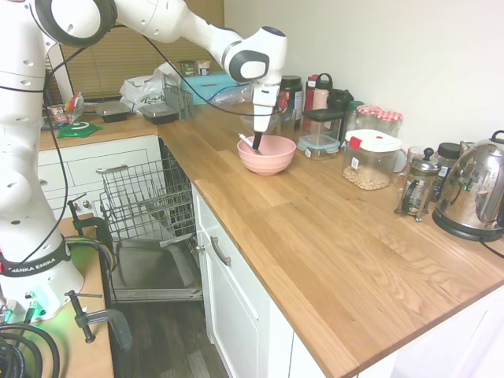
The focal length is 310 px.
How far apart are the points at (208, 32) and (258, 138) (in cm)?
32.3
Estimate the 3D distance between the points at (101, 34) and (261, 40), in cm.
38.2
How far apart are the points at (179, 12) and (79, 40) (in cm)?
20.9
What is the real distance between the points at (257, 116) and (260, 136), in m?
0.10
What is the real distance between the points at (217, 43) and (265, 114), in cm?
22.4
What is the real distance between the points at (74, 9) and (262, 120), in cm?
49.8
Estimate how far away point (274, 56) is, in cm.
79.3
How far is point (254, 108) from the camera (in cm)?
84.7
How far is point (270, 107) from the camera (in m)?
0.85
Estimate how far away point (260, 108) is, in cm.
84.6
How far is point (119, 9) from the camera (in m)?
0.57
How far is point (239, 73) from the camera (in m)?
0.77
